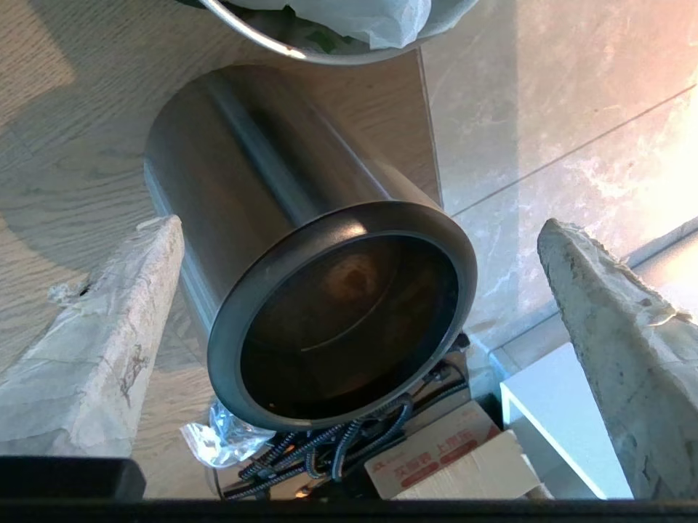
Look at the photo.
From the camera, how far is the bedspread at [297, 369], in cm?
not in this picture
If you stretched a string from pixel [188, 431] straight to pixel [102, 213], how long would it be, in cm?
43.3
How far does pixel [226, 475] sit from the cardboard box at [454, 465], in cm?
46.4
